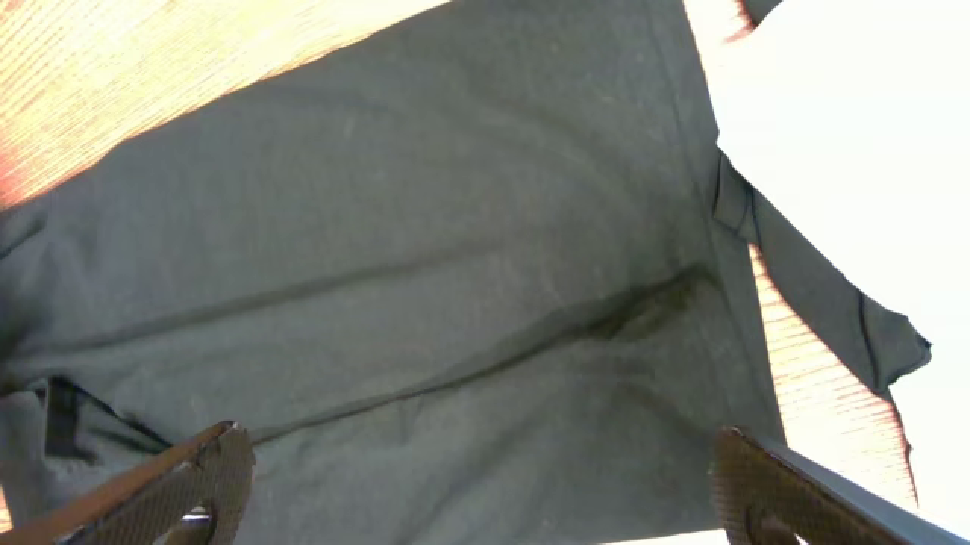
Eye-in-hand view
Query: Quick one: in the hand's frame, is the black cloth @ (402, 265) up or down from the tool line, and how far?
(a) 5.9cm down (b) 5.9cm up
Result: a
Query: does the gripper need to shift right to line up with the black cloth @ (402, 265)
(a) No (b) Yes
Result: a
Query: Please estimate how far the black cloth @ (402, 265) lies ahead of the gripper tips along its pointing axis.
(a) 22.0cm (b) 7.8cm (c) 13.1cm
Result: a
